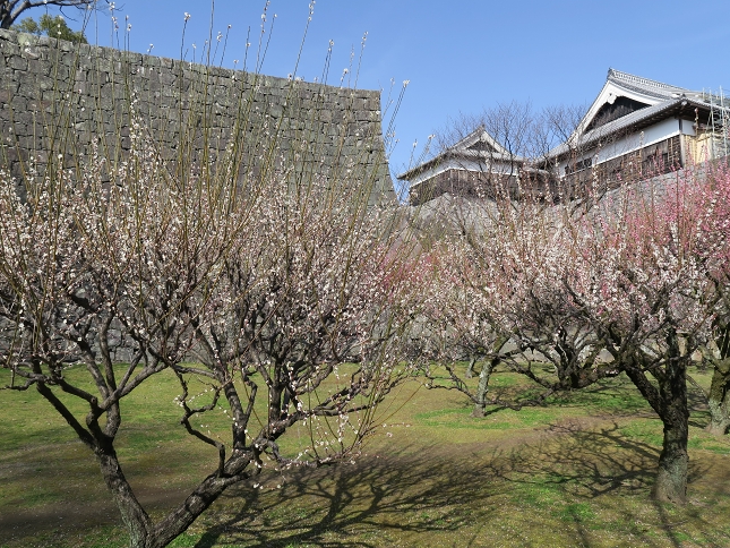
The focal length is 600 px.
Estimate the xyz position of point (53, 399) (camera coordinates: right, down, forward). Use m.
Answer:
(-2.72, 1.09, 5.27)

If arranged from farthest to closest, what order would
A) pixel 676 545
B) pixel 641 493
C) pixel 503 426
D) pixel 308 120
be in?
pixel 308 120
pixel 503 426
pixel 641 493
pixel 676 545

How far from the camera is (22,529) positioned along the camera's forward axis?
23.5 feet

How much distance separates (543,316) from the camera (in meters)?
8.02

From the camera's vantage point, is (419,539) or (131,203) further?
(419,539)

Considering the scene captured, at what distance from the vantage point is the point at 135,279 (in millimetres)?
5260

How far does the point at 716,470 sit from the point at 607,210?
5.41 meters

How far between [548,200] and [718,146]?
46.3 ft

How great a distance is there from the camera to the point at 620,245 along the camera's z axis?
8.29m

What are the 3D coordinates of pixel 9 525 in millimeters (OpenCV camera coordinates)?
(-4264, 3022, 7250)

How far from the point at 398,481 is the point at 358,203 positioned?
5129 millimetres

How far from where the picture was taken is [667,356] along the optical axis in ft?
25.0

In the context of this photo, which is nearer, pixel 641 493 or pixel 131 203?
pixel 131 203

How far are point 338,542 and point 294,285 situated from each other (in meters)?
3.31

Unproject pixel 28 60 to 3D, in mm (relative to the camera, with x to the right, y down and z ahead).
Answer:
(-8646, -5487, 15507)

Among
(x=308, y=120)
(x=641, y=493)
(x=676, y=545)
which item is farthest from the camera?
(x=308, y=120)

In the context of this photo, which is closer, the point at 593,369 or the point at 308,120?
the point at 593,369

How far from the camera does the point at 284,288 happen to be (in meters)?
5.87

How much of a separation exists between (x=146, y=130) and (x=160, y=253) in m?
1.75

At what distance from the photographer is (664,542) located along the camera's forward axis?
23.5 ft

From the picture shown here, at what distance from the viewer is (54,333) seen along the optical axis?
18.0ft

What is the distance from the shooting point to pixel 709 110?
83.2 feet

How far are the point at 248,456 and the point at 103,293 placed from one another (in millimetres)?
2099
